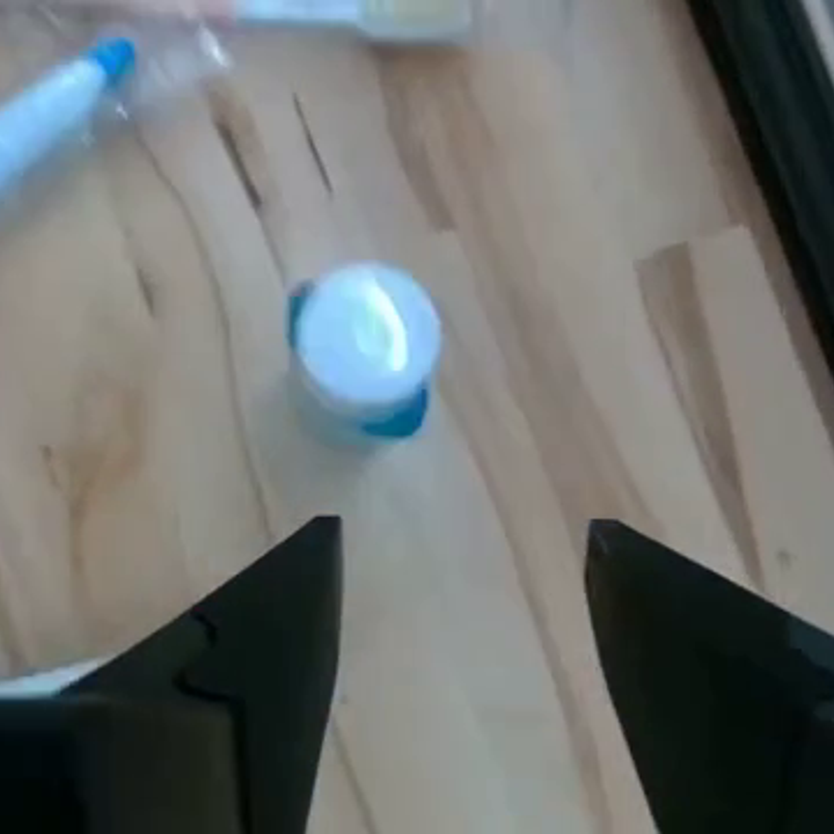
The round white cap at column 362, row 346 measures 2 centimetres across.
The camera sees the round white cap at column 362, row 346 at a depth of 12 centimetres.
